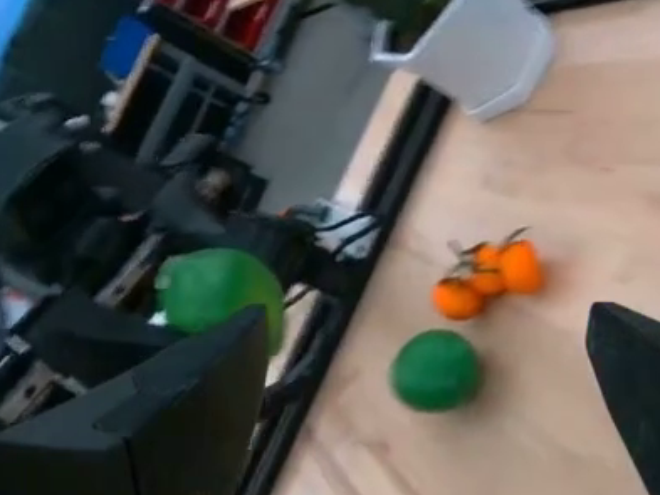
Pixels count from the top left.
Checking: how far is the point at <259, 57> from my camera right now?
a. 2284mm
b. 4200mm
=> b
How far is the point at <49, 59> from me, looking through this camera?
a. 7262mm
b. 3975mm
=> b
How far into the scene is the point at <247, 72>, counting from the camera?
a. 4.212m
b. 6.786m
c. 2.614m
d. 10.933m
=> a
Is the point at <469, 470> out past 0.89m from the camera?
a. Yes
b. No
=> b
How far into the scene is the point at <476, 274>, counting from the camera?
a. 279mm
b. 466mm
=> b
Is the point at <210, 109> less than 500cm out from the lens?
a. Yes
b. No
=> a
